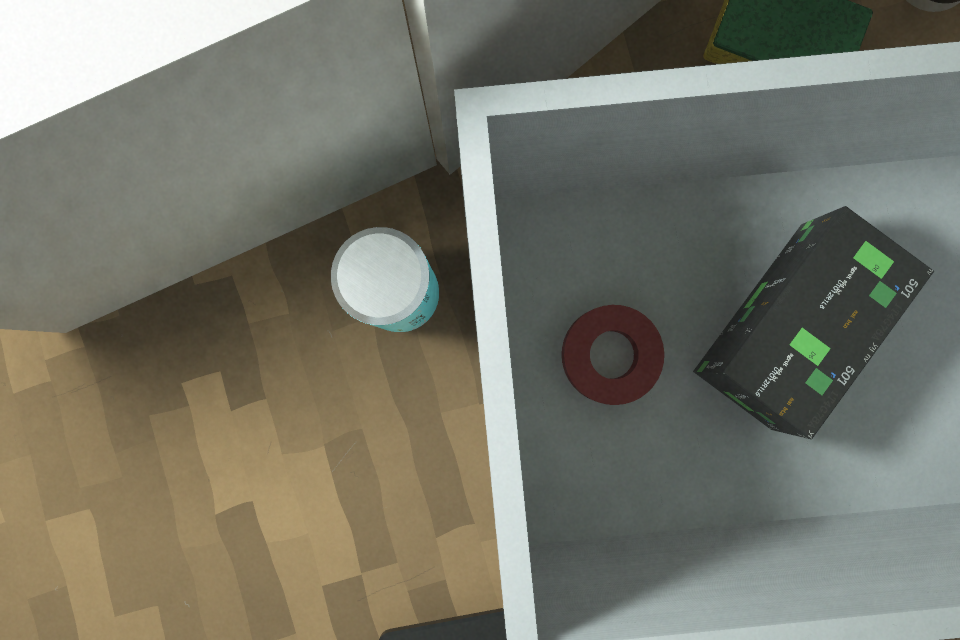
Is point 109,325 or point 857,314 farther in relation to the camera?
point 109,325

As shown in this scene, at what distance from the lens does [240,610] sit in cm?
61.4

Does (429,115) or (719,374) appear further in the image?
(719,374)

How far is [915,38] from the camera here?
0.631 m

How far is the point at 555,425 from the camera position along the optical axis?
617mm

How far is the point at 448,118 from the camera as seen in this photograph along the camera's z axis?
48.8 centimetres

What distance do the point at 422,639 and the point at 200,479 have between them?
0.183m

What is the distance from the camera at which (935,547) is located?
50.3cm

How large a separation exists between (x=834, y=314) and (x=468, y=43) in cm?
28.4

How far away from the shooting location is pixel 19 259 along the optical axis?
432 mm

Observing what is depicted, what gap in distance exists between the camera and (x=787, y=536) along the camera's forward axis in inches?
22.20

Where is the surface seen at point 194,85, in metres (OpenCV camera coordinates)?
(-0.103, -0.085, 0.331)

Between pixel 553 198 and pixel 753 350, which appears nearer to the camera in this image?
pixel 753 350

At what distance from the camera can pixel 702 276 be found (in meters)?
0.621

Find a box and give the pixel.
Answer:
[813,322]

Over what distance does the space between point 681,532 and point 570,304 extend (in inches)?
6.61

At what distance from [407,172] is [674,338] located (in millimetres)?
211

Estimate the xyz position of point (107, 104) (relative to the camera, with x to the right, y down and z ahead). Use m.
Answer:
(-0.128, -0.074, 0.315)
